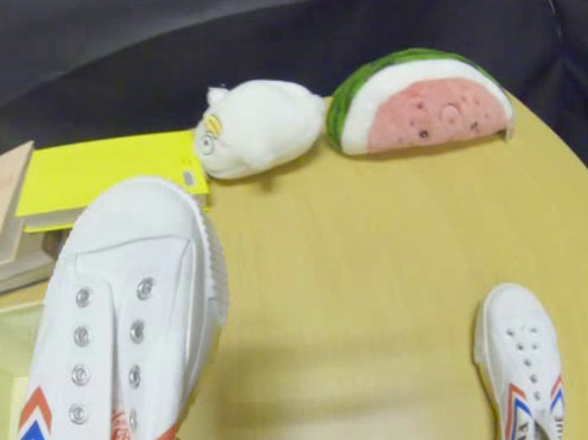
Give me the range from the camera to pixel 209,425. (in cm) 32.0 centimeters
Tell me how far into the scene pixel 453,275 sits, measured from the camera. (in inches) 15.8 inches
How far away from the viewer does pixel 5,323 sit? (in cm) 26.1 centimeters
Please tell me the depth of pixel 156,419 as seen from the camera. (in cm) 10.1 centimeters
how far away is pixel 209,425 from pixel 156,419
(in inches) 10.7 inches
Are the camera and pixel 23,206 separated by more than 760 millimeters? no
